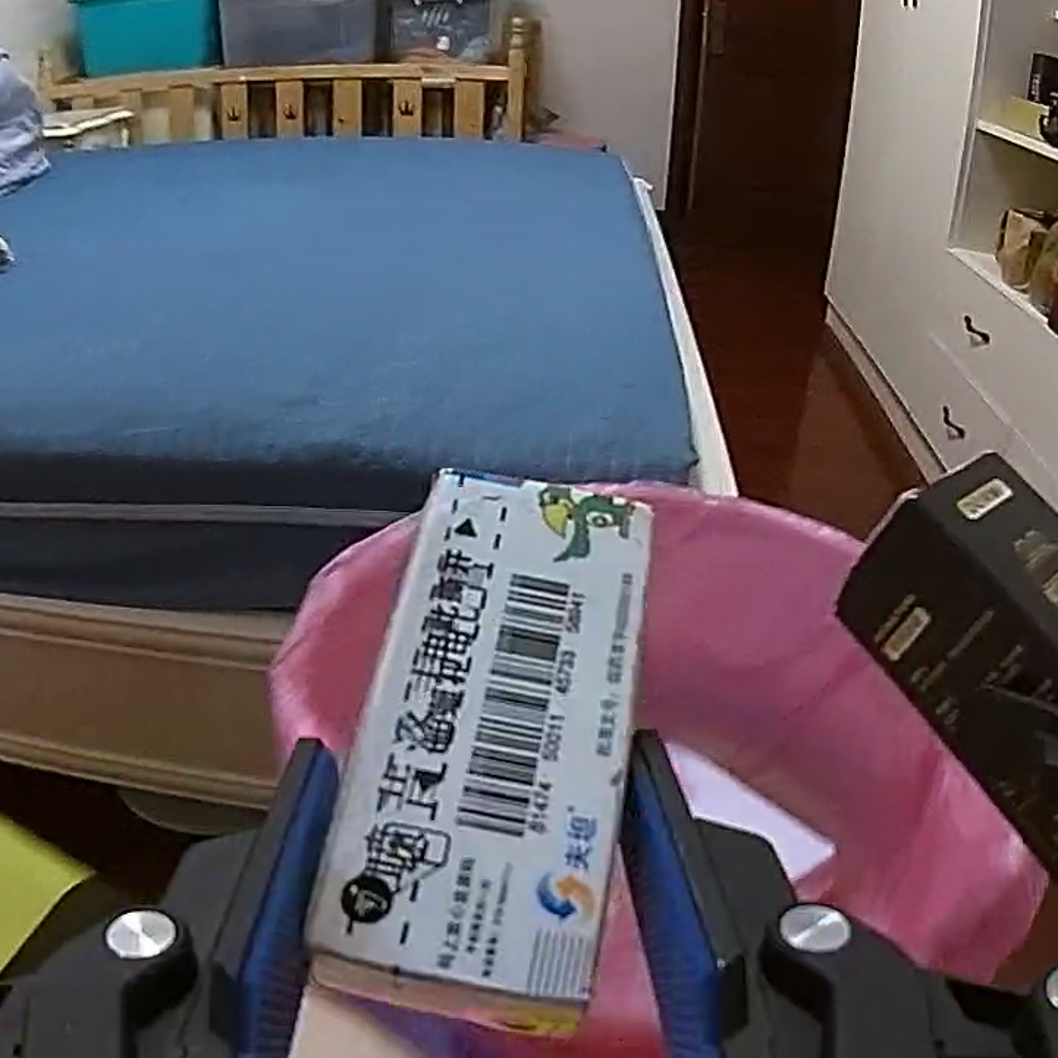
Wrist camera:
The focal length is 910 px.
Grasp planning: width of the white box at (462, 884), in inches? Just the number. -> 1.3
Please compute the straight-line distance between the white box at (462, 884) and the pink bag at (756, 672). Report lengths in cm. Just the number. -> 28.7
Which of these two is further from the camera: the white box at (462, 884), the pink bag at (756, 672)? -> pink bag
